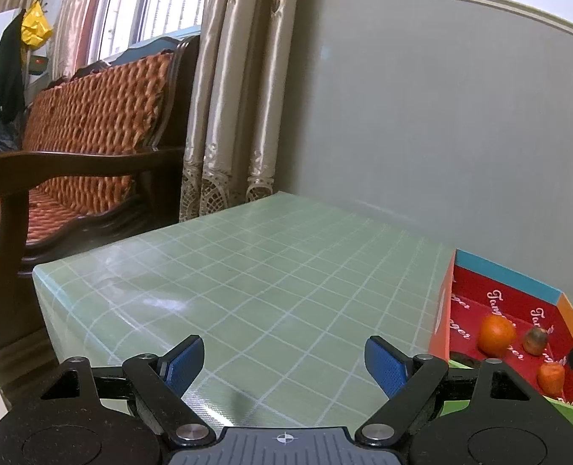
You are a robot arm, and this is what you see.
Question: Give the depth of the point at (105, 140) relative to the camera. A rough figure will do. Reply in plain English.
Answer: The camera sees the point at (105, 140) at a depth of 82 cm.

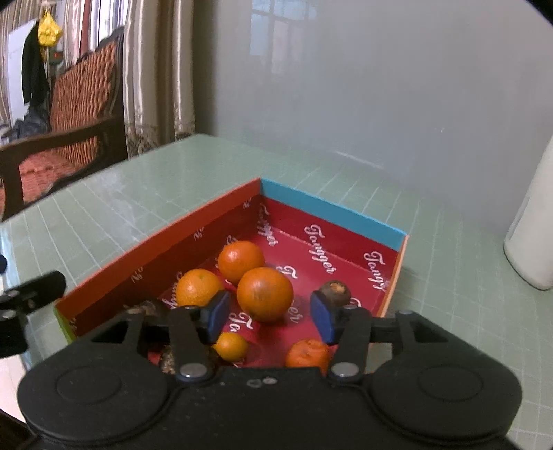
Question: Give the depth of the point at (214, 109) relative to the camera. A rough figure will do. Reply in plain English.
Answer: The camera sees the point at (214, 109) at a depth of 63 cm.

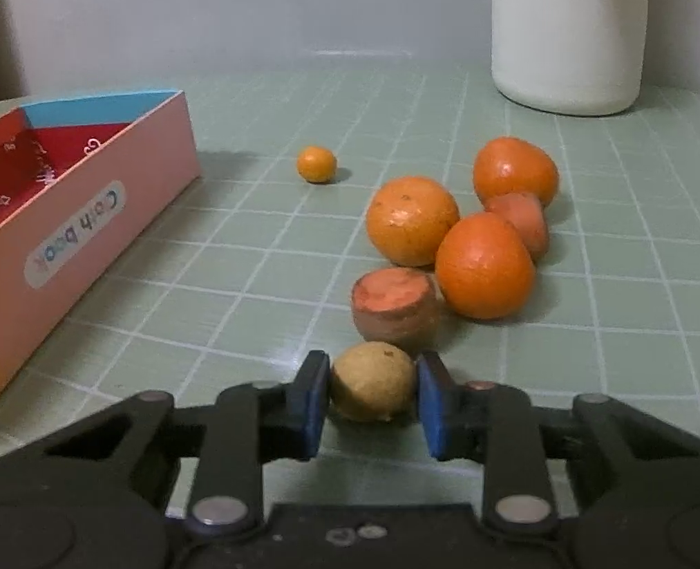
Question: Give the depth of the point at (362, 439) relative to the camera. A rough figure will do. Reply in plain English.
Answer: The camera sees the point at (362, 439) at a depth of 16 cm.

